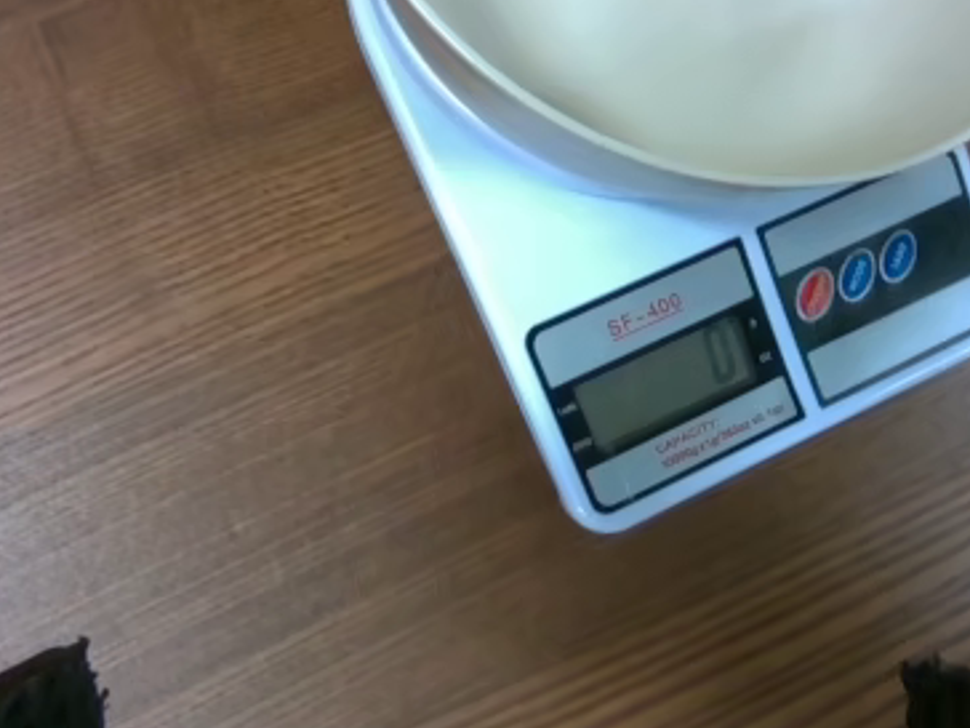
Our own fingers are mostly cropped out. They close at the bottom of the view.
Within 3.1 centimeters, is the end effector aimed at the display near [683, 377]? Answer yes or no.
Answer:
no
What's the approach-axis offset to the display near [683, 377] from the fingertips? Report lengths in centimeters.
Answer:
14.8 centimeters
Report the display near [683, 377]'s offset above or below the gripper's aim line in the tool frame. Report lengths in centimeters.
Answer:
down 2.9 centimeters
